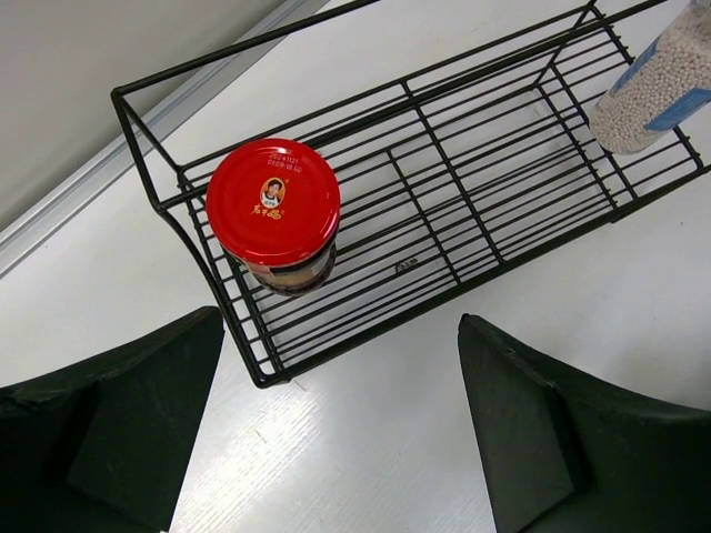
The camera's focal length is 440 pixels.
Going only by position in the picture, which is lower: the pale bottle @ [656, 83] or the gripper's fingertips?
the gripper's fingertips
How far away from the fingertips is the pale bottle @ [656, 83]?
0.309 m
